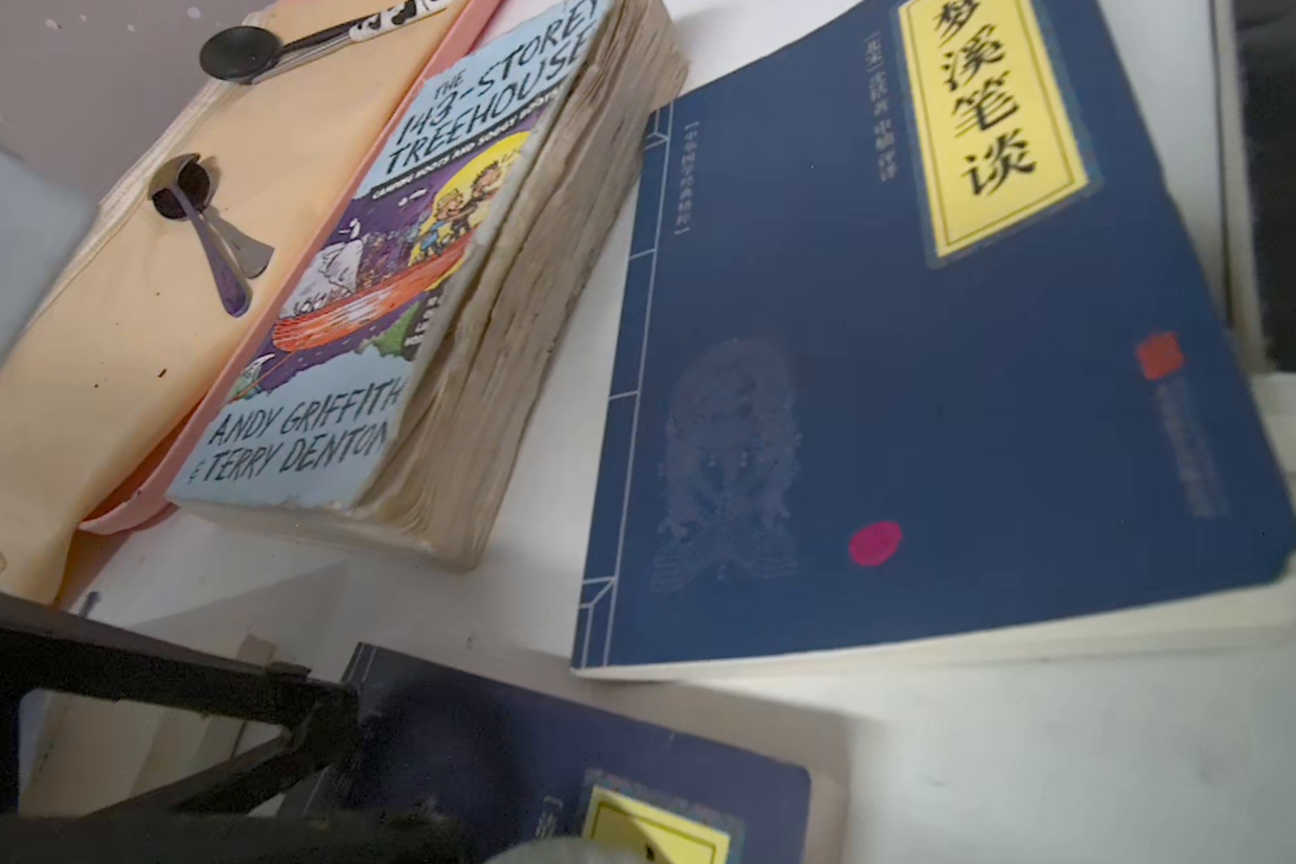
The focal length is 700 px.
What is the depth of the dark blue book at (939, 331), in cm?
12.4
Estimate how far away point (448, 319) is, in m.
0.168
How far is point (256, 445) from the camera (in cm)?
19.3
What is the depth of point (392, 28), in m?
0.363
